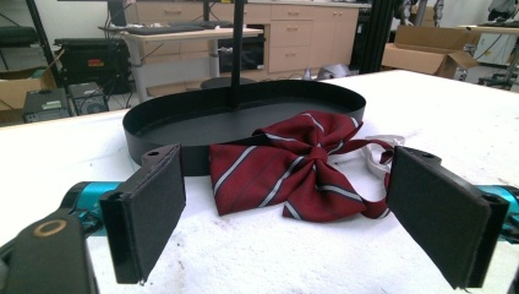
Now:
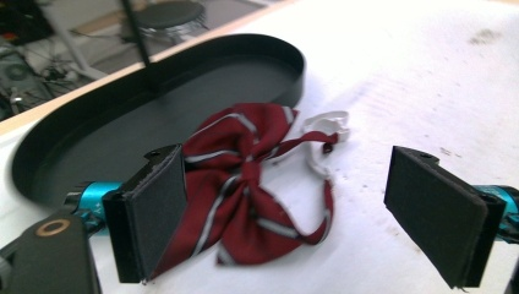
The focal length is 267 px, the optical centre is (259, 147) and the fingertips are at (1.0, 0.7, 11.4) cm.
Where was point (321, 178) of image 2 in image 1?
[380, 178]
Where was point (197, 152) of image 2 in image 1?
[275, 133]
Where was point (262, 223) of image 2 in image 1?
[329, 188]
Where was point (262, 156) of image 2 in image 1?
[330, 146]
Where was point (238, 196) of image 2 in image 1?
[306, 169]
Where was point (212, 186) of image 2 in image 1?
[282, 162]
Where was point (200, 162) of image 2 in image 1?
[276, 140]
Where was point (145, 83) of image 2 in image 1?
[226, 99]
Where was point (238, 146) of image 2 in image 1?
[308, 137]
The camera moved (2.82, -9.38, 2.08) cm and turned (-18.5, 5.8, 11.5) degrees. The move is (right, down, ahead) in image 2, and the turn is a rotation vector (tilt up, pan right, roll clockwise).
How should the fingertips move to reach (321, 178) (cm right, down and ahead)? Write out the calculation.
In image 1: (380, 178)
Lens distortion: small
Without the rotation = (380, 178) rotated by (18.5, -5.8, -11.5) degrees = (347, 70)
Parallax in y = 70 - 178 = -108 px
Pixels from centre = 70 - 147 = -77 px
Depth = (focal length * move down - pixels from centre * move ahead) / parallax = (267 * (-9.38) - (-77) * 2.08) / (-108) = (-2504.46 - (-160.16)) / (-108) = -2344.3 / (-108) = 21.7 cm
Right of the camera = (x - centre x) * depth / focal length = (321 - 259) * 21.7 / 267 = 5.0 cm
Down from the camera = (y - centre y) * depth / focal length = (178 - 147) * 21.7 / 267 = 2.5 cm
Offset = (right, down, depth) - fingertips = (5.0, 2.5, 21.7) - (1.0, 0.7, 11.4) = (4.0, 1.8, 10.3) cm
Between the fingers? no
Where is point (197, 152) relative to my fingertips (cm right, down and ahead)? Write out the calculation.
In image 1: (275, 133)
Lens distortion: small
Without the rotation = (275, 133) rotated by (18.5, -5.8, -11.5) degrees = (236, 42)
Parallax in y = 42 - 152 = -110 px
Pixels from centre = 42 - 147 = -105 px
Depth = (focal length * move down - pixels from centre * move ahead) / parallax = (267 * (-9.38) - (-105) * 2.08) / (-110) = (-2504.46 - (-218.4)) / (-110) = -2286.06 / (-110) = 20.8 cm
Right of the camera = (x - centre x) * depth / focal length = (197 - 259) * 20.8 / 267 = -4.8 cm
Down from the camera = (y - centre y) * depth / focal length = (152 - 147) * 20.8 / 267 = 0.4 cm
Offset = (right, down, depth) - fingertips = (-4.8, 0.4, 20.8) - (1.0, 0.7, 11.4) = (-5.8, -0.3, 9.4) cm
Between the fingers? no
